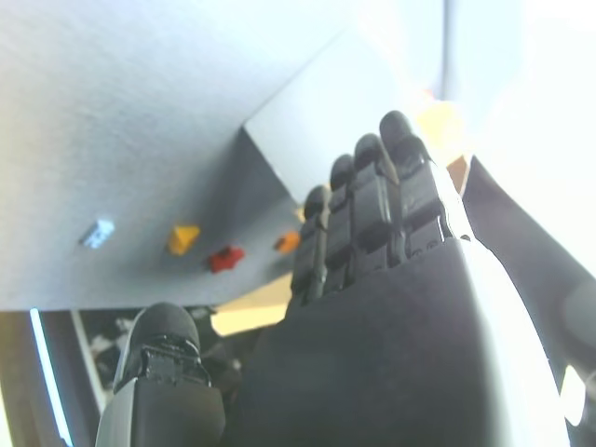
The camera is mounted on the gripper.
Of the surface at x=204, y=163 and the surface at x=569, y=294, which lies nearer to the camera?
Out of the surface at x=204, y=163 and the surface at x=569, y=294, closest to the camera is the surface at x=204, y=163.
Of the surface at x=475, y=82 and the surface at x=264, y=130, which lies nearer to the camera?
Out of the surface at x=475, y=82 and the surface at x=264, y=130, closest to the camera is the surface at x=264, y=130.
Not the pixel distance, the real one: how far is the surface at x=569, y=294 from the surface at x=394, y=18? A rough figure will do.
The estimated distance from the surface at x=394, y=18 to the surface at x=569, y=294 is 487 mm.
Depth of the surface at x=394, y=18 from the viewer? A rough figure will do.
The surface at x=394, y=18 is at a depth of 313 mm.
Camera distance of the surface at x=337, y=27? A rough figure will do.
The distance between the lens and the surface at x=337, y=27 is 285 mm.
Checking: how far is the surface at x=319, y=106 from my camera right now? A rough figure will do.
The estimated depth of the surface at x=319, y=106 from the camera is 286 mm.
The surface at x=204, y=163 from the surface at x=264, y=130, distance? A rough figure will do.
Measured in 3D, the distance from the surface at x=204, y=163 to the surface at x=264, y=130 is 79 mm.
